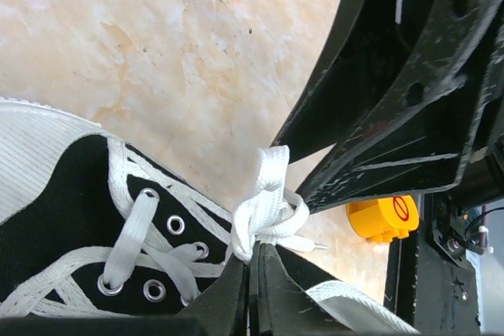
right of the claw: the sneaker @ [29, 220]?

no

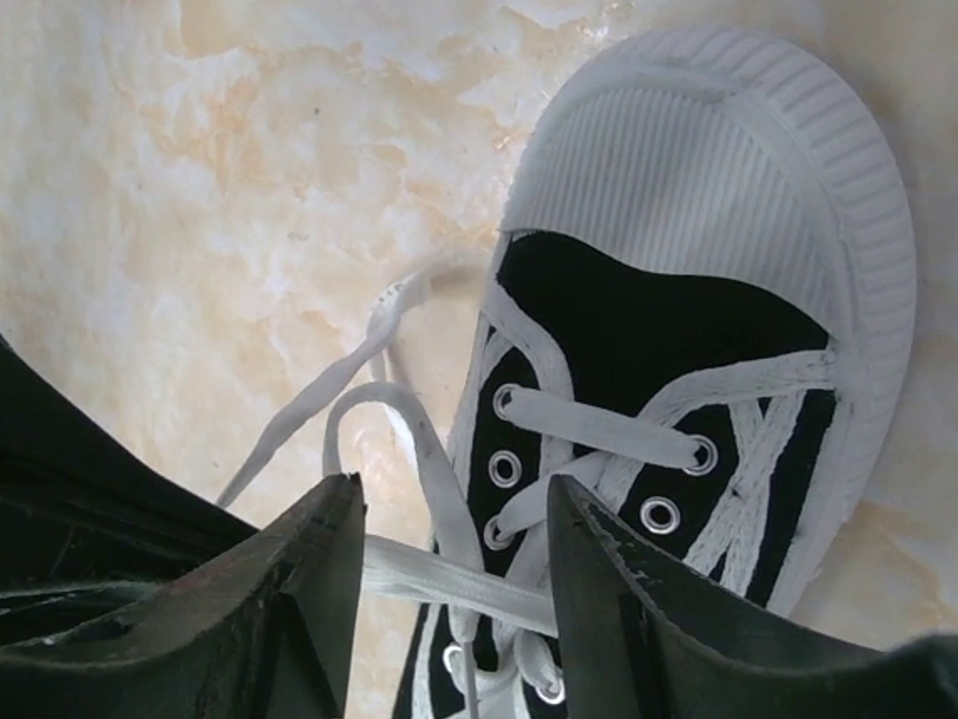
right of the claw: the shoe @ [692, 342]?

yes

